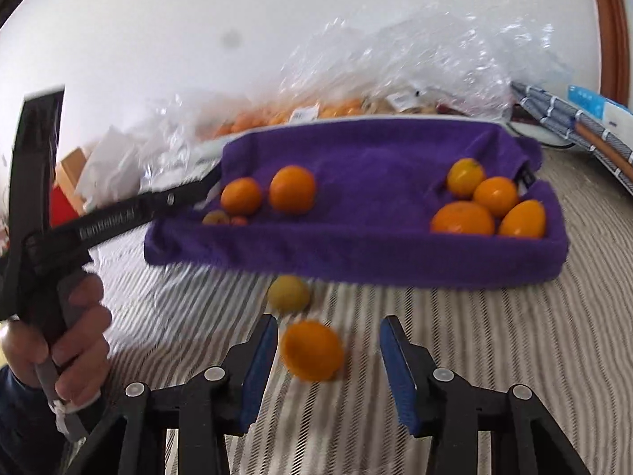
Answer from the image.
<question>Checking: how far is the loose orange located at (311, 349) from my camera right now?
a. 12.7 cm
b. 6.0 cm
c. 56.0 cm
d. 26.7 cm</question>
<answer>a. 12.7 cm</answer>
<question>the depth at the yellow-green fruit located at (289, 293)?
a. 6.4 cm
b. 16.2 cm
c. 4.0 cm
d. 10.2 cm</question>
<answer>b. 16.2 cm</answer>
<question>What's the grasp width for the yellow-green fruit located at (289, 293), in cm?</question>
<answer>2.8 cm</answer>
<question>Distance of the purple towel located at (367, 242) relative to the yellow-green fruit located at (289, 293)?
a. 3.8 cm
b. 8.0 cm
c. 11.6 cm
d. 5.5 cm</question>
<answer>d. 5.5 cm</answer>
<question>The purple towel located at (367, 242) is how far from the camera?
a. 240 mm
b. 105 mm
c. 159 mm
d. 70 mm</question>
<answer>c. 159 mm</answer>
